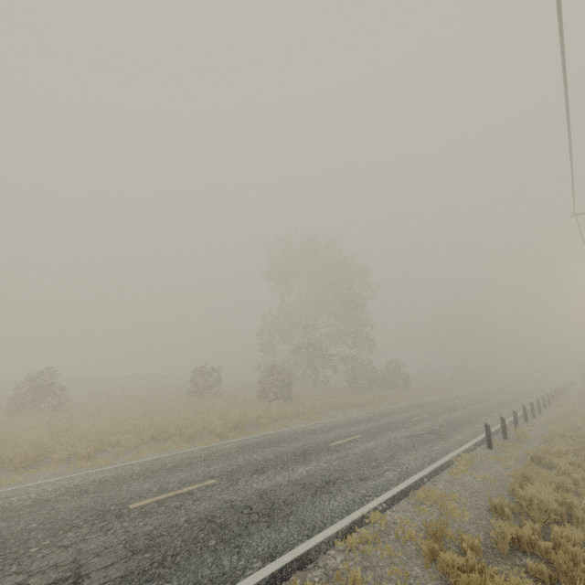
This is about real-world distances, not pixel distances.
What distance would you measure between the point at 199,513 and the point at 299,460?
423 cm

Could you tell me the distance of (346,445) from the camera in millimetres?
11758

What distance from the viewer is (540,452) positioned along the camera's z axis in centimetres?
1061

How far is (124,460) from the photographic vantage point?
10.5 m

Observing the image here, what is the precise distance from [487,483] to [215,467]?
847 cm

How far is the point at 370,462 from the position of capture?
995cm

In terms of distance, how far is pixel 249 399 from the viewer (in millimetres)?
25594

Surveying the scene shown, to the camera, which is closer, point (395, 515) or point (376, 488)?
point (395, 515)

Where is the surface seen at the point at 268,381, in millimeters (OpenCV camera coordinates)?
(-2103, 7736, 25391)

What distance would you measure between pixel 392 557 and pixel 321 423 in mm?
10817

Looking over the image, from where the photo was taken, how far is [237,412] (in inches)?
743

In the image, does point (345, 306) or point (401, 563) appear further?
point (345, 306)

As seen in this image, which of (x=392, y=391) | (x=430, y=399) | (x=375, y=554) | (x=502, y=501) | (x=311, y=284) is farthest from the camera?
(x=311, y=284)

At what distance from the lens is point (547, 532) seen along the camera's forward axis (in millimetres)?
6449

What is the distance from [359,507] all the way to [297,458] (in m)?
3.47

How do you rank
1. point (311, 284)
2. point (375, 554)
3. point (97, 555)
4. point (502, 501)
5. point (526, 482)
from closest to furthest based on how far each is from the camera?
point (97, 555)
point (375, 554)
point (502, 501)
point (526, 482)
point (311, 284)

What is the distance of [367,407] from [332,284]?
41.1 ft

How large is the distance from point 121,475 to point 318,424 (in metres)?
9.87

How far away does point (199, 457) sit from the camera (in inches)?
408

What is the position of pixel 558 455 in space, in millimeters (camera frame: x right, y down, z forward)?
(10333, 6328, 11344)
